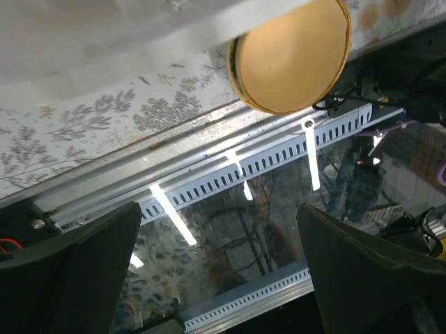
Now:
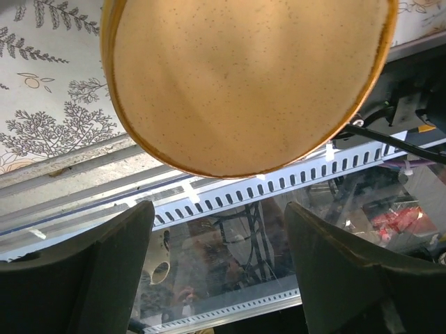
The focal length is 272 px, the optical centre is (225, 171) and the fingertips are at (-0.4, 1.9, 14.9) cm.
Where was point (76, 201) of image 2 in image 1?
[164, 168]
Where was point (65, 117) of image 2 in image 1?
[174, 102]
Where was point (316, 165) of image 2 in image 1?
[318, 133]
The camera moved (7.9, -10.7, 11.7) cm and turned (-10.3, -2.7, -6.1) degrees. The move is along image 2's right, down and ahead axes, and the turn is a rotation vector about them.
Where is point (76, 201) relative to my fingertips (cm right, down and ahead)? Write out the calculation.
Match in image 1: (164, 168)
Lens distortion: small
With the camera's turn undone = (164, 168) rotated by (10.3, 2.7, 6.1) degrees = (180, 113)
Disparity in x = 180 - 76 = 104 px
Pixels from centre = 180 - 225 = -45 px
Depth = (focal length × move right - pixels from centre × move ahead) / disparity = (272 × 7.9 - (-45) × 11.7) / 104 = (2148.8 - (-526.5)) / 104 = 2675.3 / 104 = 25.7 cm
Right of the camera ≈ -14.2 cm
Down from the camera ≈ 2.9 cm
Offset = (right, down, depth) - fingertips = (-14.2, 2.9, 25.7) - (-0.4, 1.9, 14.9) = (-13.8, 1.0, 10.8) cm
Between the fingers? no
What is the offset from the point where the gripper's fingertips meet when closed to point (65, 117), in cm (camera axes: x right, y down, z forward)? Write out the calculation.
Match in image 1: (174, 102)
Lens distortion: small
With the camera's turn undone = (174, 102) rotated by (10.3, 2.7, 6.1) degrees = (195, 43)
Disparity in x = 195 - 65 = 130 px
Pixels from centre = 195 - 225 = -30 px
Depth = (focal length × move right - pixels from centre × move ahead) / disparity = (272 × 7.9 - (-30) × 11.7) / 130 = (2148.8 - (-351)) / 130 = 2499.8 / 130 = 19.2 cm
Right of the camera = (x - centre x) × depth / focal length = (65 - 225) × 19.2 / 272 = -11.3 cm
Down from the camera = (y - centre y) × depth / focal length = (117 - 171) × 19.2 / 272 = -3.8 cm
Offset = (right, down, depth) - fingertips = (-11.3, -3.8, 19.2) - (-0.4, 1.9, 14.9) = (-10.9, -5.7, 4.3) cm
Between the fingers? no
